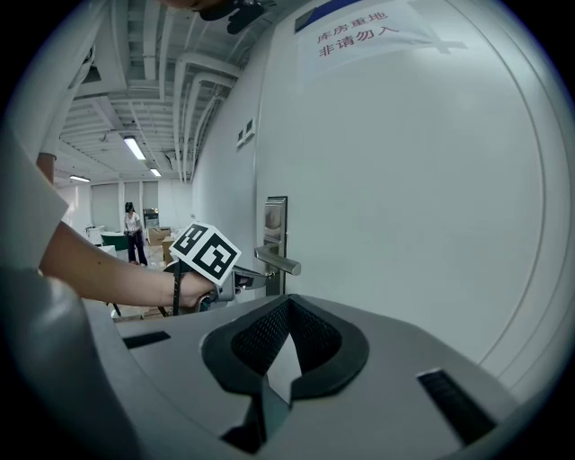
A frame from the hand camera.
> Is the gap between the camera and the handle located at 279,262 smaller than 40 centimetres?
Yes.
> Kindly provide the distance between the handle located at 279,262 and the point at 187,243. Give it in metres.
0.154
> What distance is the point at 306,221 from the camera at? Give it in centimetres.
26.4
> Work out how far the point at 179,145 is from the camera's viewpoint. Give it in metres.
1.812
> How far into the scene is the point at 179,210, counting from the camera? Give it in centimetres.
401.3
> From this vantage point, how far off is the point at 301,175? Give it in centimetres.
26.3
